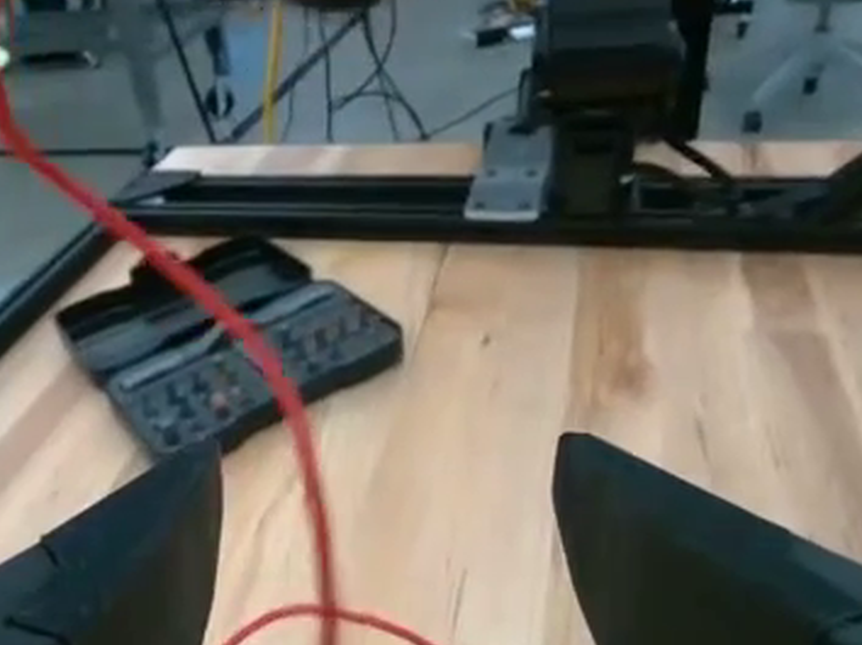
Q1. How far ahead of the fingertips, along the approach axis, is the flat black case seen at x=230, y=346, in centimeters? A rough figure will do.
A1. 34 cm

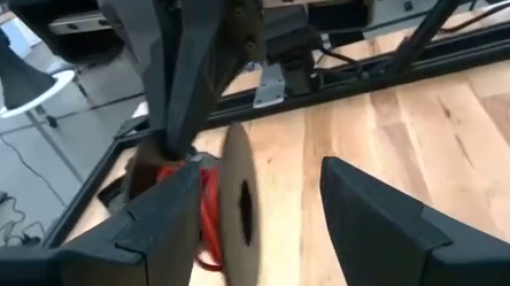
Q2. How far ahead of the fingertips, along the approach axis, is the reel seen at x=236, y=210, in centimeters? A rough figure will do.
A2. 2 cm

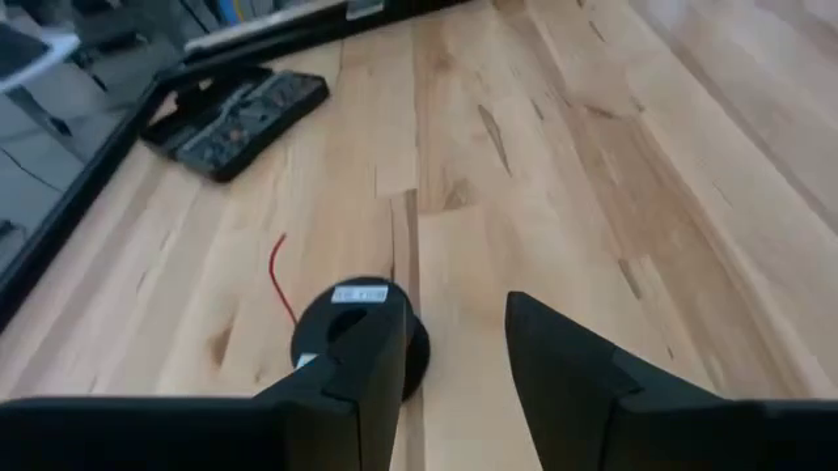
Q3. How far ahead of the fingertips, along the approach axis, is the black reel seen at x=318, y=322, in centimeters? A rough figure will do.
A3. 10 cm

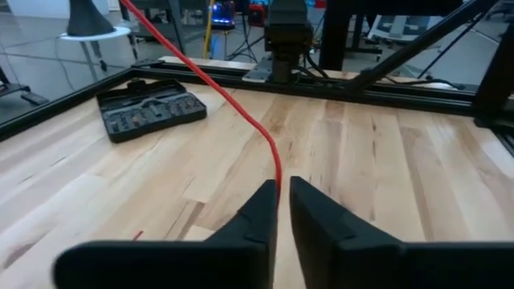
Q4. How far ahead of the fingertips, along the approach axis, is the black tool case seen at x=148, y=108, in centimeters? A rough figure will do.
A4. 34 cm

